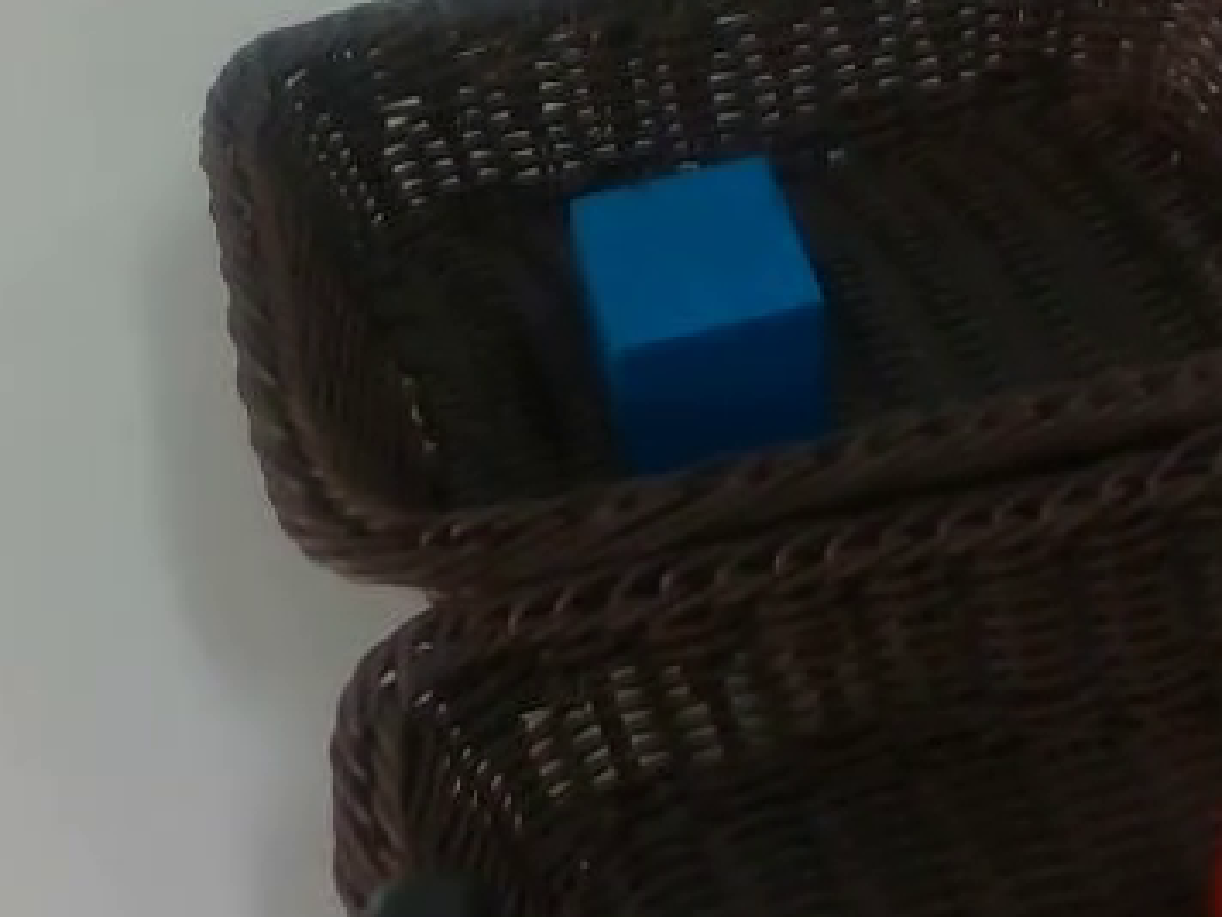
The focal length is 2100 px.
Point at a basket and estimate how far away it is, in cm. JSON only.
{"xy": [1134, 176], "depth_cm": 56.9}
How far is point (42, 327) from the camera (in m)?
0.576
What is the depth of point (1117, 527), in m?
0.437
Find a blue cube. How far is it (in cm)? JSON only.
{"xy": [708, 303], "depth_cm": 47.3}
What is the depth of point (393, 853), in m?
0.390
